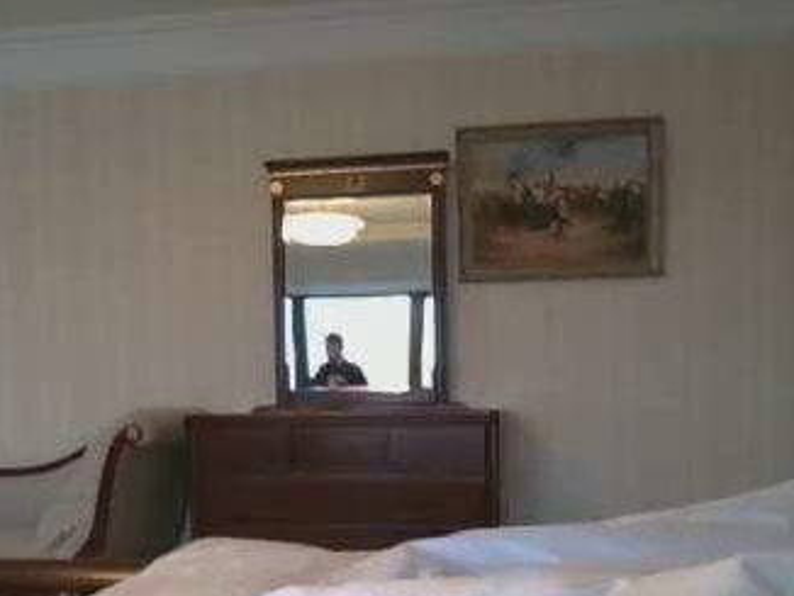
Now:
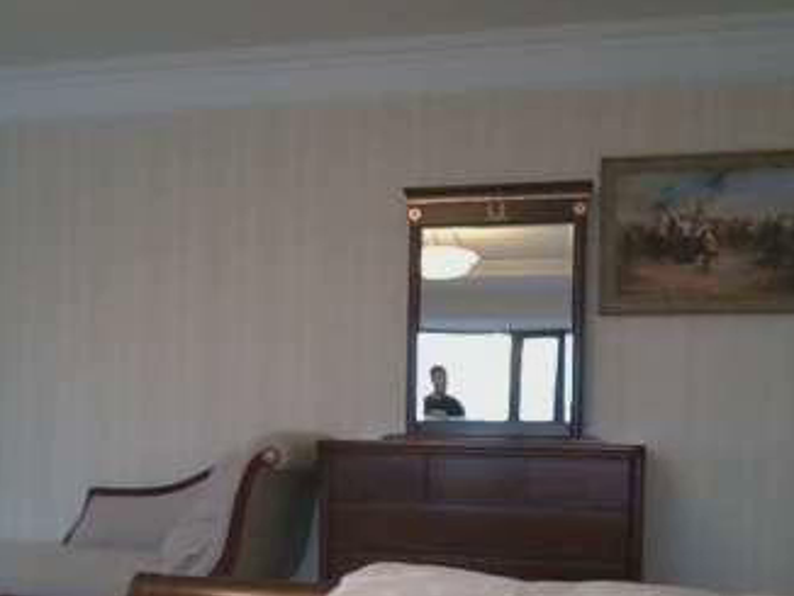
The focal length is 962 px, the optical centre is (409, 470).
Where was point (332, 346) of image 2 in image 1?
[201, 321]
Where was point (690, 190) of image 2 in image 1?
[542, 159]
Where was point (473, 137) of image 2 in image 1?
[331, 109]
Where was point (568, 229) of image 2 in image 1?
[426, 199]
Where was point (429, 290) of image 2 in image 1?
[294, 262]
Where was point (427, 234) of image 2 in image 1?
[289, 207]
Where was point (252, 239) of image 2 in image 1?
[116, 215]
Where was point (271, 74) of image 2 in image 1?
[128, 47]
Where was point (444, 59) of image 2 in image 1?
[299, 31]
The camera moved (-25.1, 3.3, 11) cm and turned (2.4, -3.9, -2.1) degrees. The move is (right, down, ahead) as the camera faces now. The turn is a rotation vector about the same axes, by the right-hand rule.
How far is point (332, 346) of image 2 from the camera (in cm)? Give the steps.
Same point in image 1: (201, 321)
Lens distortion: small
With the camera's turn undone = (201, 321) rotated by (-2.4, 3.9, 2.1) degrees = (274, 357)
Shift in x = 274 − 332 = -58 px
Pixels from centre = 274 − 409 = -135 px
Depth = (focal length × move right − pixels from centre × move ahead) / shift = (962 × (-25.1) − (-135) × 11) / (-58) = (-24146.2 − (-1485)) / (-58) = -22661.2 / (-58) = 390.7 cm
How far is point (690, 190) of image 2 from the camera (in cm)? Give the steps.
Same point in image 1: (542, 159)
Lens distortion: small
With the camera's turn undone = (542, 159) rotated by (-2.4, 3.9, 2.1) degrees = (618, 206)
Shift in x = 618 − 690 = -72 px
Pixels from centre = 618 − 409 = 209 px
Depth = (focal length × move right − pixels from centre × move ahead) / shift = (962 × (-25.1) − 209 × 11) / (-72) = (-24146.2 − 2299) / (-72) = -26445.2 / (-72) = 367.3 cm
